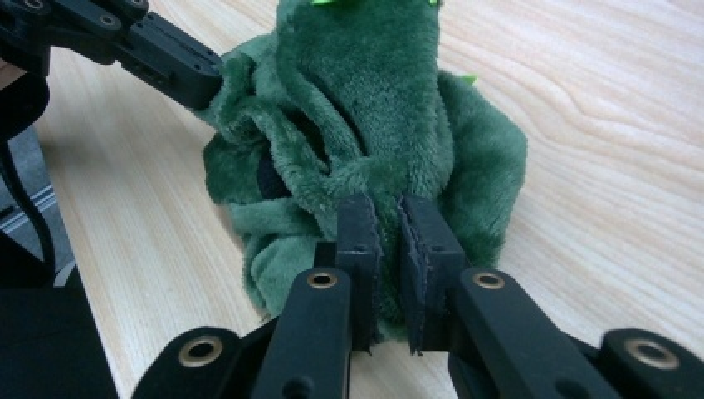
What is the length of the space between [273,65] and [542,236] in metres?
0.13

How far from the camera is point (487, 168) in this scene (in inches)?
4.40

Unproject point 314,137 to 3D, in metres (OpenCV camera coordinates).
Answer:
(-0.012, -0.021, 0.122)

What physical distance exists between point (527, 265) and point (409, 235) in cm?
8.7

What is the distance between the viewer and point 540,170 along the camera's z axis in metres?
0.17

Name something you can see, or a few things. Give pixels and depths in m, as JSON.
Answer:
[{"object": "green plush cloth", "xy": [366, 125], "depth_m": 0.102}]

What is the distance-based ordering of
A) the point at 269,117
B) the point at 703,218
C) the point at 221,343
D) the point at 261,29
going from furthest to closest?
the point at 261,29 → the point at 703,218 → the point at 269,117 → the point at 221,343

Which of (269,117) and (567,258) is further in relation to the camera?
(567,258)

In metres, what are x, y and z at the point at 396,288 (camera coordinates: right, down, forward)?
(0.011, 0.023, 0.093)

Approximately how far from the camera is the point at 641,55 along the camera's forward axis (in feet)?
0.64

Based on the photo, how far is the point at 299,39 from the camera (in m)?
0.12

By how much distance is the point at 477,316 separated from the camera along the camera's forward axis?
0.199 feet

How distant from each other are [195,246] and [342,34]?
13.3cm

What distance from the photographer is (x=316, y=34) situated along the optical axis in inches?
4.39

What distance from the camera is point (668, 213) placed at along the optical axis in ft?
0.48

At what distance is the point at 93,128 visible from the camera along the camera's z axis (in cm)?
25.9

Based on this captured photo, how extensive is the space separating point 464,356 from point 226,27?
0.31 metres

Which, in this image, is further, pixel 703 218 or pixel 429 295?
pixel 703 218
